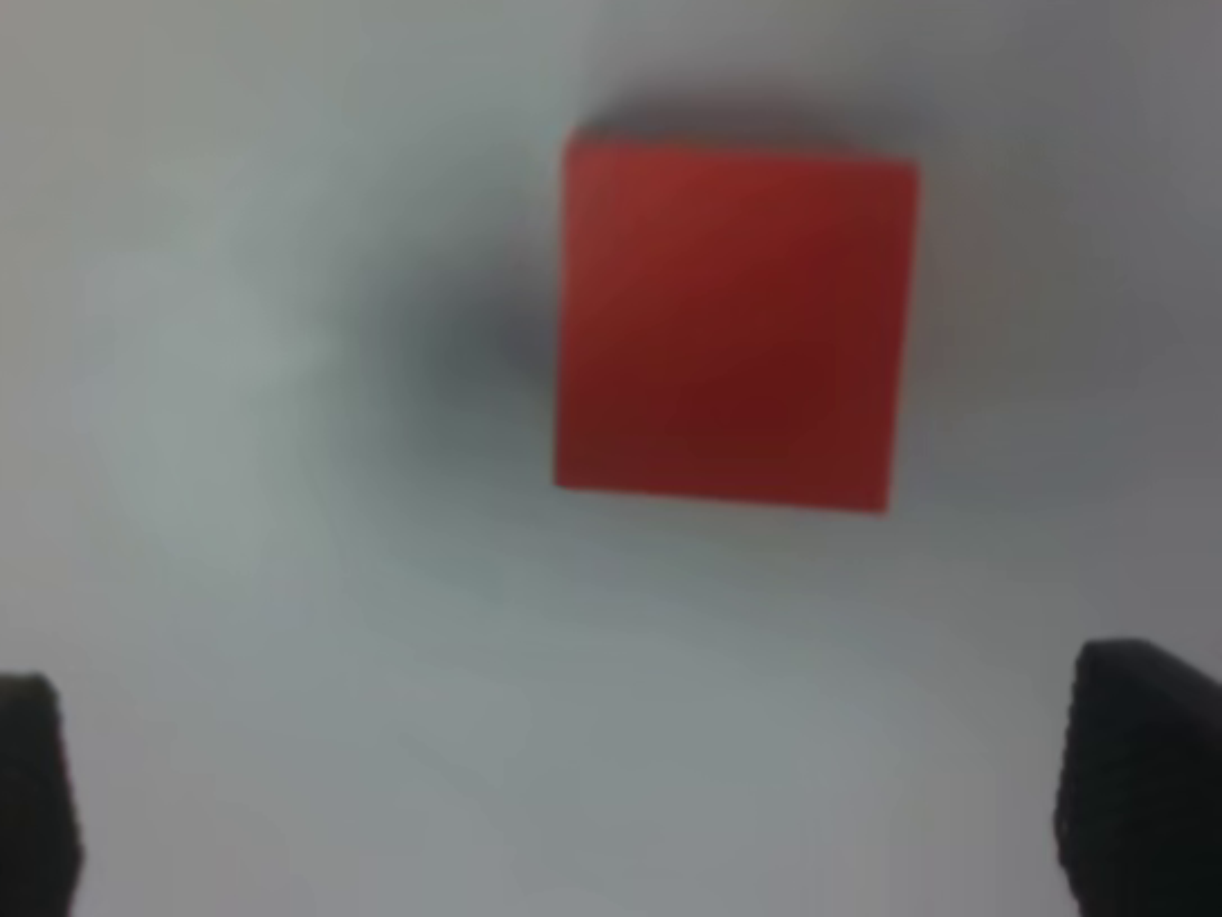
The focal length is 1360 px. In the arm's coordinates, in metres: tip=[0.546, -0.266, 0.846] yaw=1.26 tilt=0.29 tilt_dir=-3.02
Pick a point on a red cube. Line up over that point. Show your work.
Red cube: pixel (733, 320)
Spot straight below the gripper: (573, 521)
Offset right in the image ≈ 0.019 m
Offset up in the image ≈ 0.032 m
Image right, in the arm's axes = (cos(yaw), sin(yaw)) = (cos(1.26), sin(1.26)) = (0.306, 0.952)
Image up, in the arm's axes = (-sin(yaw), cos(yaw)) = (-0.952, 0.306)
Move = offset right * image right + offset up * image up = 0.019 * (0.306, 0.952) + 0.032 * (-0.952, 0.306) = (-0.025, 0.028) m
New position = tip + move = (0.546, -0.266) + (-0.025, 0.028) = (0.521, -0.238) m
Length of the move = sqrt((-0.025)^2 + 0.028^2) = 0.038 m
Lined up before the move (within 0.02 m)? 0.038 >= 0.02, so no
